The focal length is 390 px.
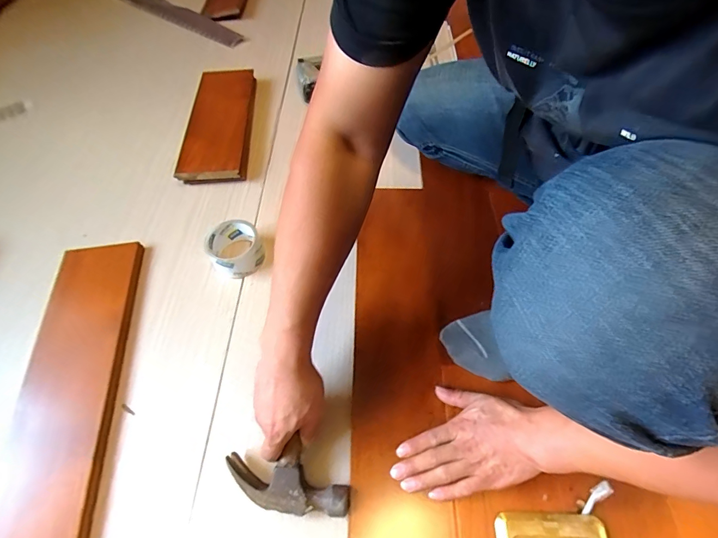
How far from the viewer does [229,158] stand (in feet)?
2.61

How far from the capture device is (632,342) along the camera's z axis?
0.476ft

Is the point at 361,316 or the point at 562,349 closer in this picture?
the point at 562,349

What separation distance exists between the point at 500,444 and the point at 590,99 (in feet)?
1.24

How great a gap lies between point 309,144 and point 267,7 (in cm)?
124.4

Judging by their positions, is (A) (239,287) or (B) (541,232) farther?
(A) (239,287)

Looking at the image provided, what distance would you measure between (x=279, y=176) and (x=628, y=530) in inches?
31.05

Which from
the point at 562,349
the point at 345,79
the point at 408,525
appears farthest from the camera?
the point at 408,525

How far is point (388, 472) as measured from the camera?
47.7cm

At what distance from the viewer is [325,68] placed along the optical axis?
36.5 centimetres

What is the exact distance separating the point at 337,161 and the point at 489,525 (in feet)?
1.45

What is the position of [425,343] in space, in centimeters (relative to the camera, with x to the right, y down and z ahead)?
(9.9, 11.0, 57.5)

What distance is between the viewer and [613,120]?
0.698 ft

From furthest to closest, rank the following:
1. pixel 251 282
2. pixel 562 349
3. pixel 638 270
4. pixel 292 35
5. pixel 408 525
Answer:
pixel 292 35 > pixel 251 282 > pixel 408 525 > pixel 562 349 > pixel 638 270

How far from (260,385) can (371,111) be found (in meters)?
0.32

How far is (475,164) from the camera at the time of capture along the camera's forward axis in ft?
2.23

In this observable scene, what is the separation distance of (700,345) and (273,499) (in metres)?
0.46

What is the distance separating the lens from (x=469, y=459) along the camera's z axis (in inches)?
18.02

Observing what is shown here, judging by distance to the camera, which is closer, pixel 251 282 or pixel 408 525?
pixel 408 525

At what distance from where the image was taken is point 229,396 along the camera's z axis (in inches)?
21.67

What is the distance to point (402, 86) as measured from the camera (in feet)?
1.20

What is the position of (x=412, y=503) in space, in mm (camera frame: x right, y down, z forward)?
(64, 279, 459)

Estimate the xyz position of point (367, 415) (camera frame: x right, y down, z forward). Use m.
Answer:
(0.012, 0.195, 0.514)
